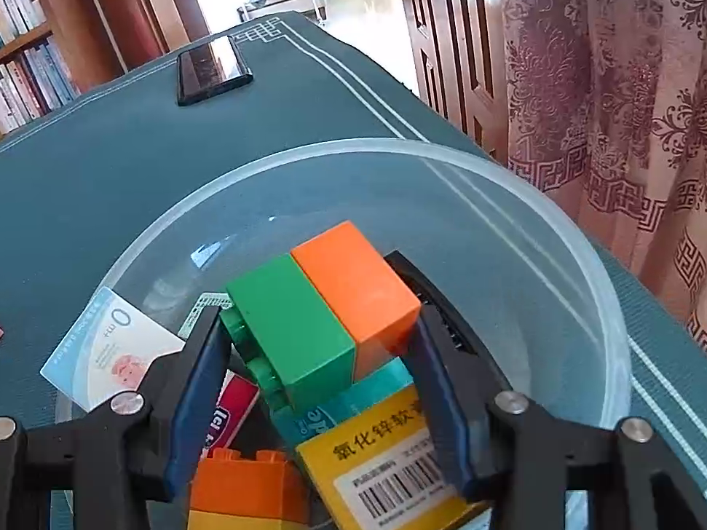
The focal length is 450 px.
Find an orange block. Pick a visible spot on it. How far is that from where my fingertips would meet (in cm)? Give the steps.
Where the fingertips would meet: at (321, 327), depth ≈ 12.9 cm
Orange block: at (376, 308), depth ≈ 10.1 cm
Forward = object depth - fingertip depth = 10.1 - 12.9 = -2.8 cm
Right of the fingertips ≈ 1.2 cm
Down from the fingertips ≈ -1.2 cm
Distance = √(forward² + right² + down²) = √((-2.8)² + 1.2² + (-1.2)²) = 3.3 cm
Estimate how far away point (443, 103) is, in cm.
101.8
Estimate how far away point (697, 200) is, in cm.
32.9
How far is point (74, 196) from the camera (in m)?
0.343
